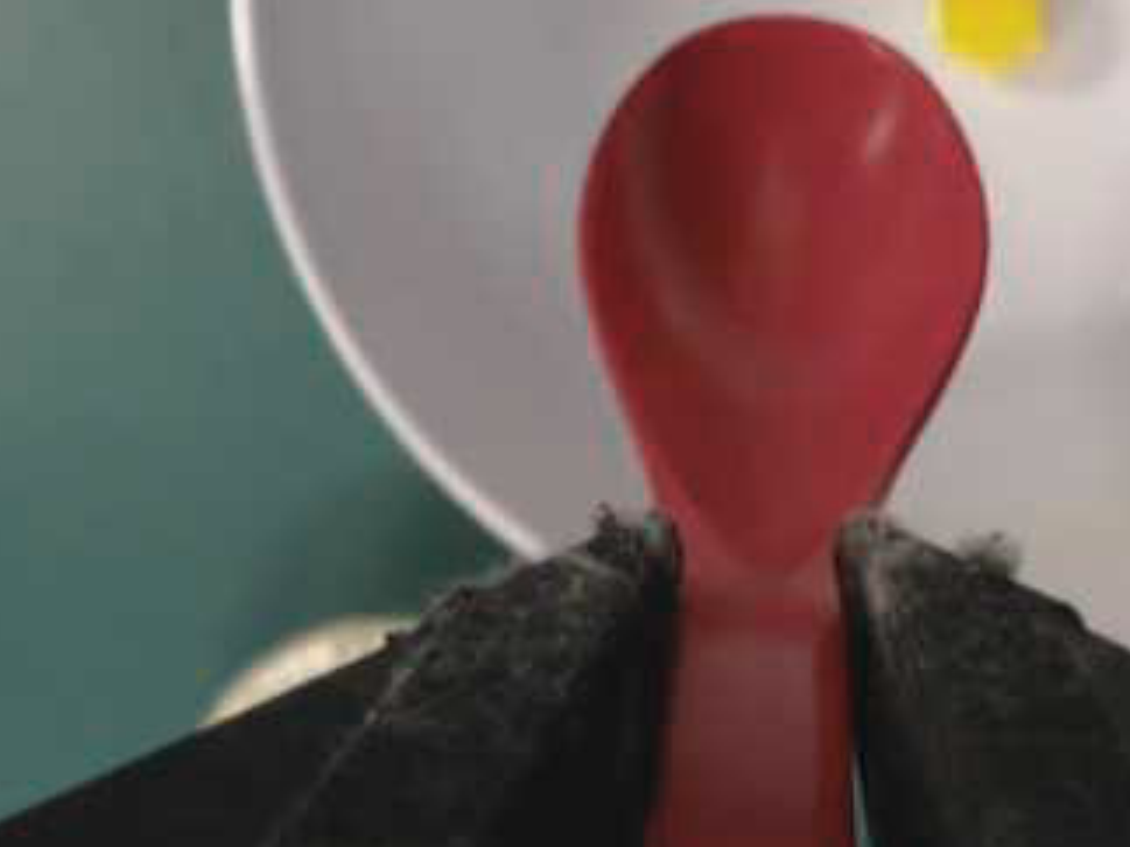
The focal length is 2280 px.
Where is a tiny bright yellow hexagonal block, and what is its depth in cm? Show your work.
Location: (988, 5)
Edges: (932, 10), (1044, 10)
Apparent span = 1044 - 932 = 112 px
Physical span ≈ 1.4 cm
Distance = focal length · physical span / apparent span = 2280 · 1.4 / 112 = 28.5 cm
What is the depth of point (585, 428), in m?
0.248
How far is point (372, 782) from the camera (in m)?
0.095
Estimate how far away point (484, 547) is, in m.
0.315
